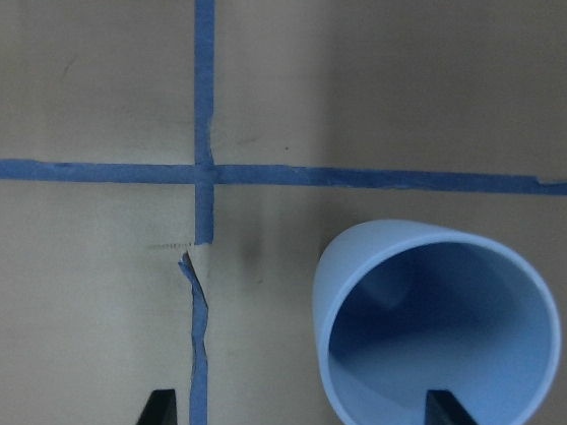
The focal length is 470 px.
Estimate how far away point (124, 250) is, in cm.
25.5
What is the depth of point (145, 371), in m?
0.268
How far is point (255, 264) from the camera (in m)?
0.257
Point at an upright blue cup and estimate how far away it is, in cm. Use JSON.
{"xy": [437, 328], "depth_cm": 22.7}
